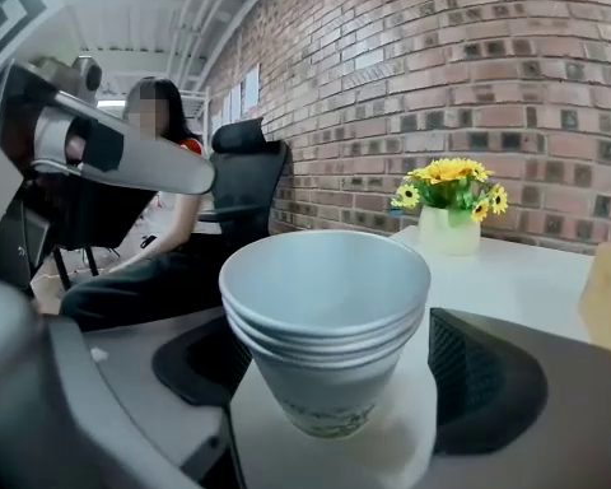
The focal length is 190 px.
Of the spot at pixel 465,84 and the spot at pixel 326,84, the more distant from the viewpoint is the spot at pixel 326,84.
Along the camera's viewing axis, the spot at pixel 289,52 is 65cm out.
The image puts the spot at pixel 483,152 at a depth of 28cm.
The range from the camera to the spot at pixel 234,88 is 117cm.
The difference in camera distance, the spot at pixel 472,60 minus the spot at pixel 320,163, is -47cm.
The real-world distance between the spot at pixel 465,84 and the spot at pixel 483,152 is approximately 17cm.
